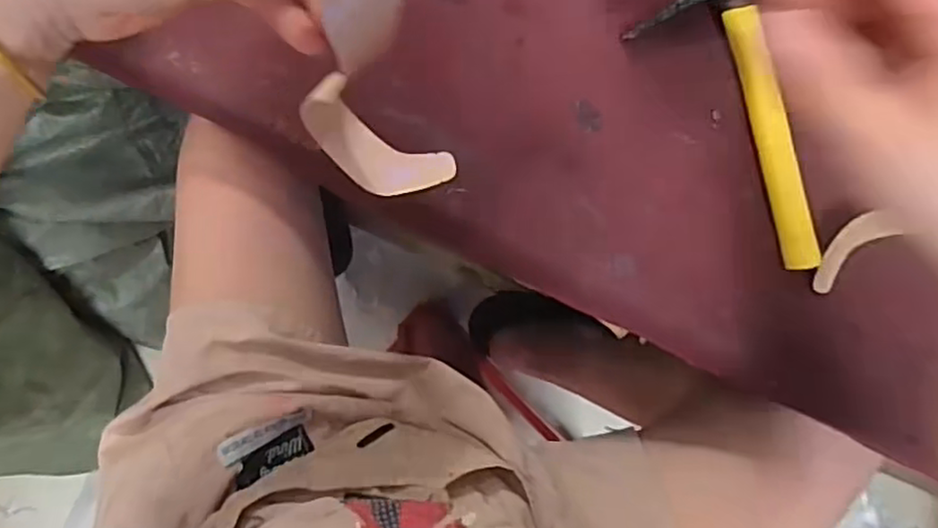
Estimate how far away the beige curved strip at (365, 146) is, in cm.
42.7
